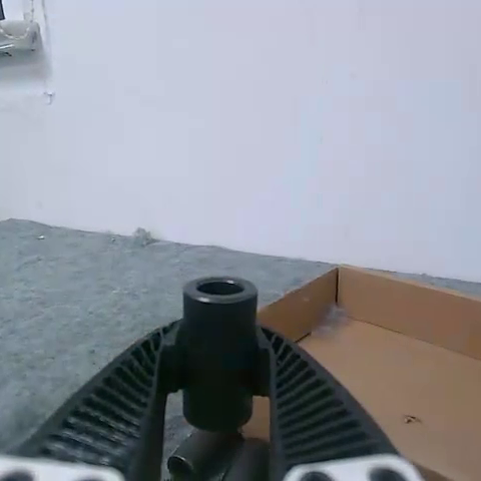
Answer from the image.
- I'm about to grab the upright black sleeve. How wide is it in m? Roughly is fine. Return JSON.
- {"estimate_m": 0.02}
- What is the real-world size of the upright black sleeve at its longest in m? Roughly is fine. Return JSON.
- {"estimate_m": 0.04}
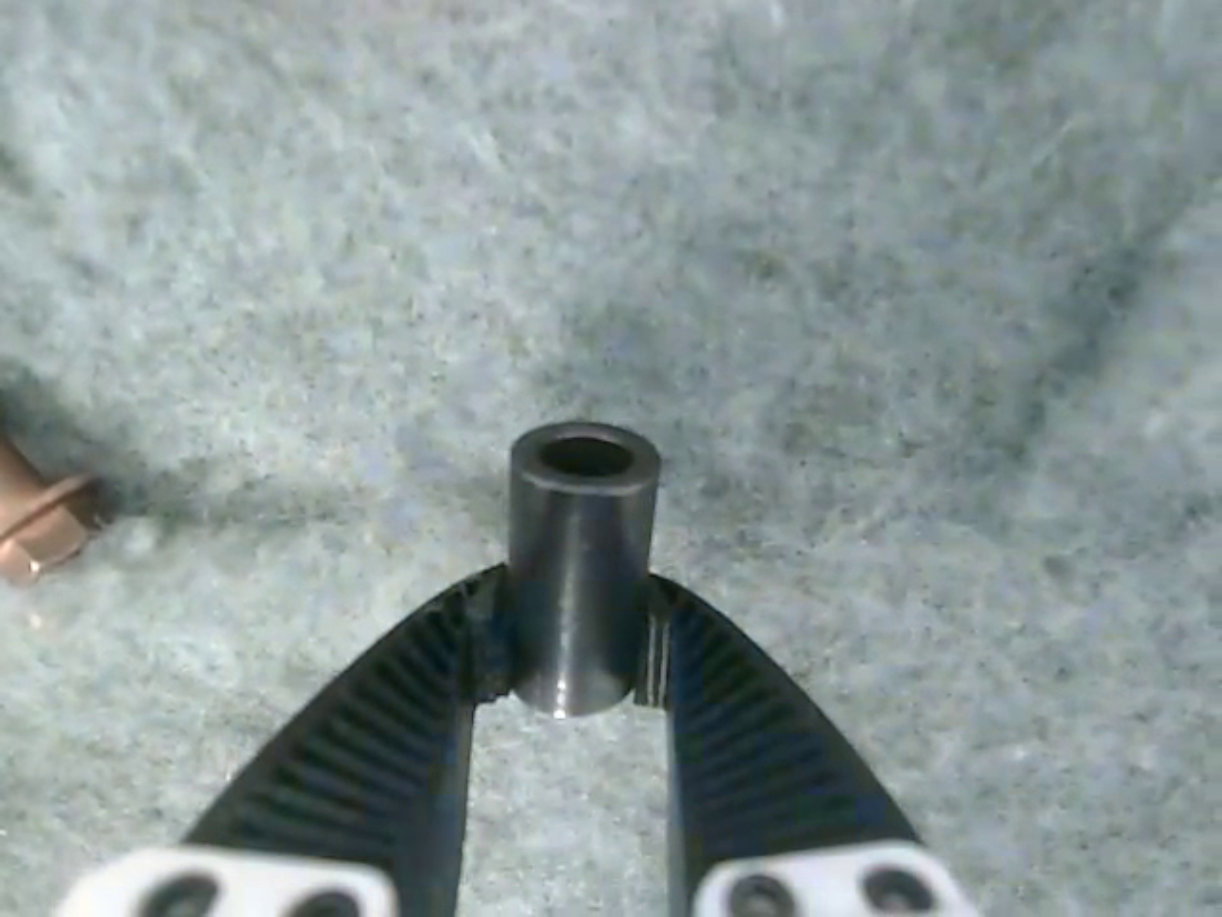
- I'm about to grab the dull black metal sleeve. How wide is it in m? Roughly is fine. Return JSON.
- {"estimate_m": 0.02}
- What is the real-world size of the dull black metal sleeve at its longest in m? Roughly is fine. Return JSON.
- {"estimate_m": 0.04}
